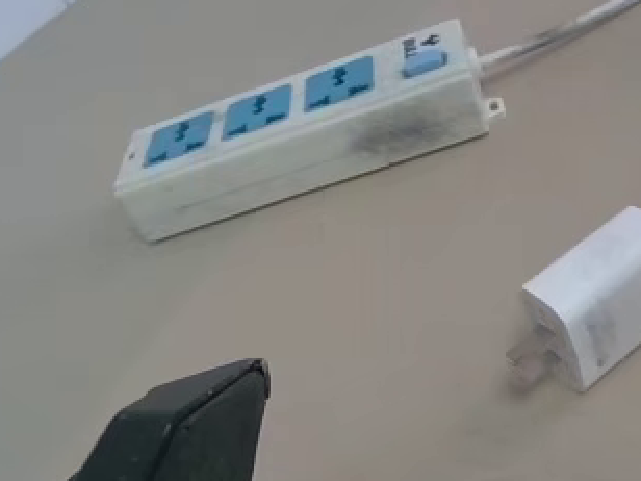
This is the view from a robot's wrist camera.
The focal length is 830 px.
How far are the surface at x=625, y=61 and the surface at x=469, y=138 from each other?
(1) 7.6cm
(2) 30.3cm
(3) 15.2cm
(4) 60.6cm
(1)
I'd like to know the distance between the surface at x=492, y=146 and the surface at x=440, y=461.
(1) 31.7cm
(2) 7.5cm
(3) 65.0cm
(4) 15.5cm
(4)
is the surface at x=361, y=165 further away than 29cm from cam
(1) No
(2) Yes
(2)
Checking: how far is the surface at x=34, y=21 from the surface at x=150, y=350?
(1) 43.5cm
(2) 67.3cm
(1)
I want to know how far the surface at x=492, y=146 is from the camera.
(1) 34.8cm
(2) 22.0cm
(1)
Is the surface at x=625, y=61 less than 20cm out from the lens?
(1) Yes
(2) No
(2)
